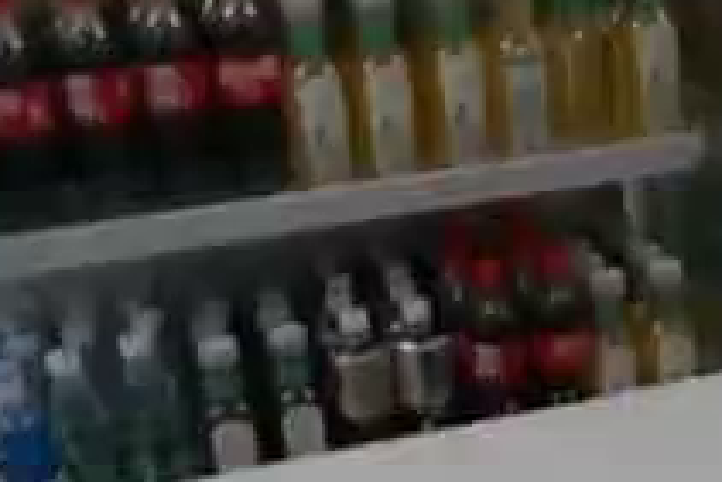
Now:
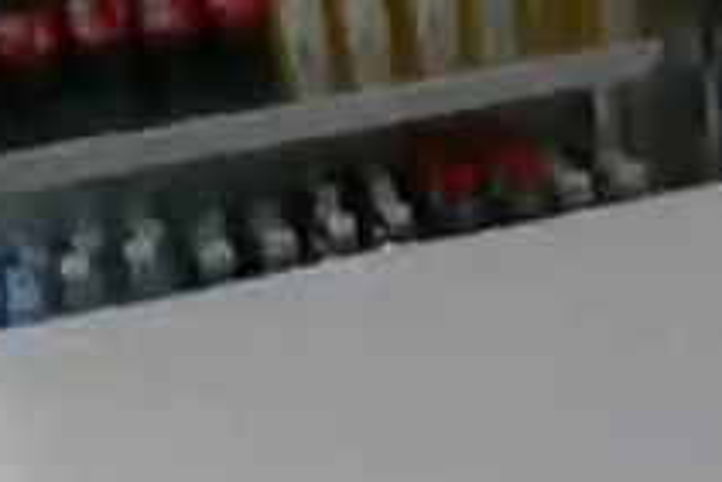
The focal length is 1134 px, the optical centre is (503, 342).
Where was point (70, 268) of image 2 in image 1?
[57, 363]
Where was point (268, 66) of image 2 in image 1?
[281, 150]
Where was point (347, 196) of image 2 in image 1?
[361, 287]
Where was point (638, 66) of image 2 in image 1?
[678, 160]
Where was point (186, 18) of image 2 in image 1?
[194, 98]
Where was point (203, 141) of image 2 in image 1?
[208, 230]
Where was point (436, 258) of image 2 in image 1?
[495, 448]
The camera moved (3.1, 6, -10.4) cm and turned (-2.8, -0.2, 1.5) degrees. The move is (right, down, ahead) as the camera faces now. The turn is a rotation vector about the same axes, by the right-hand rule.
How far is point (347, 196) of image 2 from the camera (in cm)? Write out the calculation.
In image 1: (361, 287)
Lens distortion: small
With the camera's turn undone = (361, 287) rotated by (2.8, 0.2, -1.5) degrees = (362, 235)
Disparity in y = 235 - 196 = 39 px
Pixels from centre = 235 - 342 = -107 px
Depth = (focal length × move down - pixels from centre × move ahead) / disparity = (1134 × 6 - (-107) × (-10.4)) / 39 = (6804 - 1112.8) / 39 = 5691.2 / 39 = 145.9 cm
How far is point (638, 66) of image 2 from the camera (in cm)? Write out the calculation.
In image 1: (678, 160)
Lens distortion: small
With the camera's turn undone = (678, 160) rotated by (2.8, 0.2, -1.5) degrees = (678, 98)
Disparity in x = 678 - 638 = 40 px
Pixels from centre = 678 - 503 = 175 px
Depth = (focal length × move right - pixels from centre × move ahead) / disparity = (1134 × 3.1 - 175 × (-10.4)) / 40 = (3515.4 - (-1820)) / 40 = 5335.4 / 40 = 133.4 cm
